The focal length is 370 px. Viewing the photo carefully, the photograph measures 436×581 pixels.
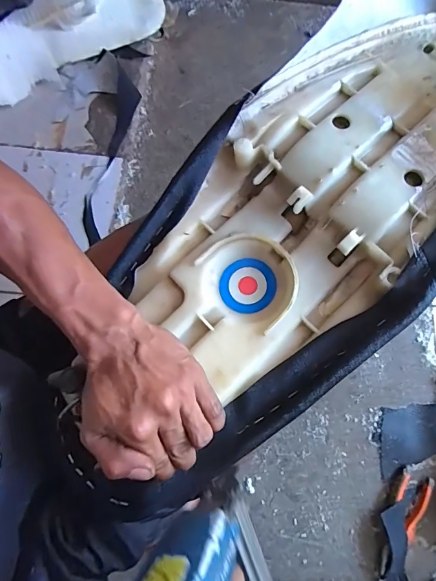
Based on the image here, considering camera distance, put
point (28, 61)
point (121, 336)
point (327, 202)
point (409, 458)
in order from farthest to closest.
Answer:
point (28, 61) → point (409, 458) → point (327, 202) → point (121, 336)

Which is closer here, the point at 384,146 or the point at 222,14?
the point at 384,146

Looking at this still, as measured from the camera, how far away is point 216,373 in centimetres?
34.9

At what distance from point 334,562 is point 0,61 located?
109.0 centimetres

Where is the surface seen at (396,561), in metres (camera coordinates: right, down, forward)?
(0.289, 0.429, 0.578)

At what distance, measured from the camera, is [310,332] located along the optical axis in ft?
1.176

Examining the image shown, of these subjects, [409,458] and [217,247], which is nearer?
[217,247]

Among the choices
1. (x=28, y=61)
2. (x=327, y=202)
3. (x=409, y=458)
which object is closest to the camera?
(x=327, y=202)

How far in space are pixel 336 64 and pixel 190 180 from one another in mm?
214

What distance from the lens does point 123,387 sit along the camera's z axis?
30.3cm

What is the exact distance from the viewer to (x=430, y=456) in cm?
61.5

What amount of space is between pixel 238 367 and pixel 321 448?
15.21 inches

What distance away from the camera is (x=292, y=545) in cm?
61.5

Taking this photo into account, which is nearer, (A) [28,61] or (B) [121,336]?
(B) [121,336]

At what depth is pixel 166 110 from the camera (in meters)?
0.796

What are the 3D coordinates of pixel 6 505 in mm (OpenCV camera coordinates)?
(-174, 182, 361)

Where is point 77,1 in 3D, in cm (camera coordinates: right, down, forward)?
(-26.9, -57.0, 73.4)

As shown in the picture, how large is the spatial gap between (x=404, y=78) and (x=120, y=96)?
0.602 m

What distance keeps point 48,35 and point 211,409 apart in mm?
829

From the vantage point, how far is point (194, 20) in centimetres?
84.0

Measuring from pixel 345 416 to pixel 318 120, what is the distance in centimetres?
50.3

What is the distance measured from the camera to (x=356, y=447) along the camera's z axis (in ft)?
2.076

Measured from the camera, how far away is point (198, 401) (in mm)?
323
